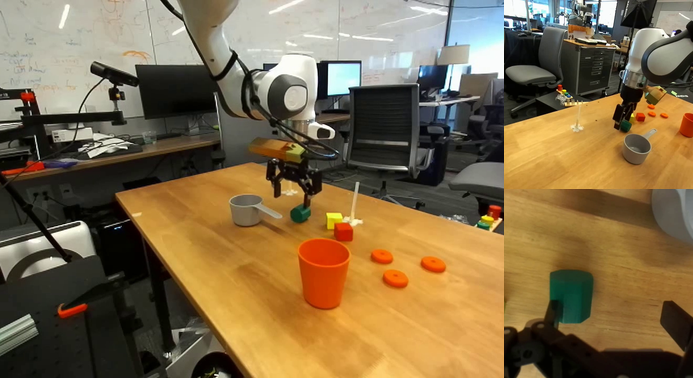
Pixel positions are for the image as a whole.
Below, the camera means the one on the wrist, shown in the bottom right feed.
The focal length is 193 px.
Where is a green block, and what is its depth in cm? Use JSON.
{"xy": [574, 291], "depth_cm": 15.5}
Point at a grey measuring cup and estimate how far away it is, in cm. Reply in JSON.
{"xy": [670, 218], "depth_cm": 13.9}
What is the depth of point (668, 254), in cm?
18.9
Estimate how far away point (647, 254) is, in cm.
18.7
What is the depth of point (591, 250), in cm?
18.1
